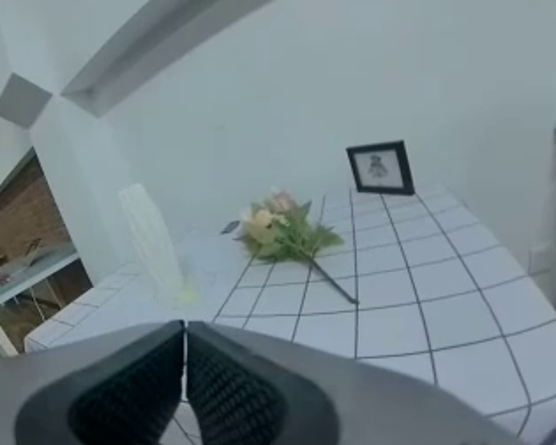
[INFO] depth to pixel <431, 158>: 72 cm.
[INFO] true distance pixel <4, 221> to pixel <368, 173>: 345 cm.
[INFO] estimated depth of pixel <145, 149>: 98 cm.
